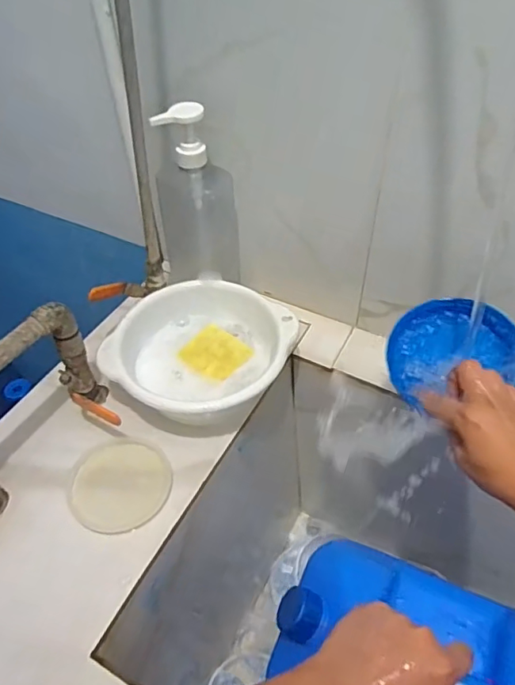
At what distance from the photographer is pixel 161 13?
0.58 metres

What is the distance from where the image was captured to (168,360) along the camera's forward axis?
2.170ft

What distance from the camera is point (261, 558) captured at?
902 mm

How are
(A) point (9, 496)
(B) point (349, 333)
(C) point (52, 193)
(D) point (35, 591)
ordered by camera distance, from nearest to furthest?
(D) point (35, 591) → (A) point (9, 496) → (B) point (349, 333) → (C) point (52, 193)

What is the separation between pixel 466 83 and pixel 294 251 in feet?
0.95

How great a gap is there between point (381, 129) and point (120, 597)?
0.54 meters

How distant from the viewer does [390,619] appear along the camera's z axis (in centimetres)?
38.9

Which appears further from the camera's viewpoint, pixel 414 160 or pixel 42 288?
pixel 42 288

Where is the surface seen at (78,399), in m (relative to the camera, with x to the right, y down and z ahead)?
(-0.203, 0.064, 0.597)

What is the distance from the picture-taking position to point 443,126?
20.14 inches

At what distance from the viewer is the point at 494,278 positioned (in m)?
0.58

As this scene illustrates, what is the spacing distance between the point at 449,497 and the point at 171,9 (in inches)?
31.63

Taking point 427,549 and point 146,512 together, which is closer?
point 146,512

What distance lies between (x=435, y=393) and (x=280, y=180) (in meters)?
0.32

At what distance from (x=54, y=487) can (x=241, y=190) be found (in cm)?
42.0

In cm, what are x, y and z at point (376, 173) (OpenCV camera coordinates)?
(13.1, -18.5, 57.8)

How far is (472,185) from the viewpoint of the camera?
53.7 centimetres

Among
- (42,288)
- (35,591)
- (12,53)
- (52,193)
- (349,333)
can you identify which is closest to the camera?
(35,591)

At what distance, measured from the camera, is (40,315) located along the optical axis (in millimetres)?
538

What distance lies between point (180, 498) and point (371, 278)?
1.167ft

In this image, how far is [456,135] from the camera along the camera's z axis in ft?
1.68

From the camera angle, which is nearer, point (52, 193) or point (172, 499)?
point (172, 499)

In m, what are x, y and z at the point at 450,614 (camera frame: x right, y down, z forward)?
(0.168, 0.237, 0.460)
